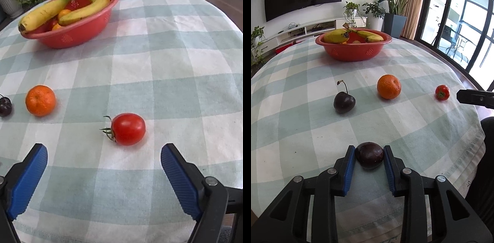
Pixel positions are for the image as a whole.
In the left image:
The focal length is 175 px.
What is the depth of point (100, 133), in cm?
18.6
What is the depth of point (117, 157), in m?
0.165
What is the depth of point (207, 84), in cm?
18.2
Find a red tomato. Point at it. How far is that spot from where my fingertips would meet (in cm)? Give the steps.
Where the fingertips would meet: pixel (104, 147), depth ~ 12.9 cm
Red tomato: pixel (128, 128), depth ~ 15.5 cm
Ahead = object depth - fingertip depth = 15.5 - 12.9 = 2.6 cm
Right of the fingertips ~ 2.2 cm
Down from the fingertips ~ -1.0 cm
Distance = sqrt(ahead**2 + right**2 + down**2) = sqrt(2.6**2 + 2.2**2 + (-1.0)**2) = 3.5 cm
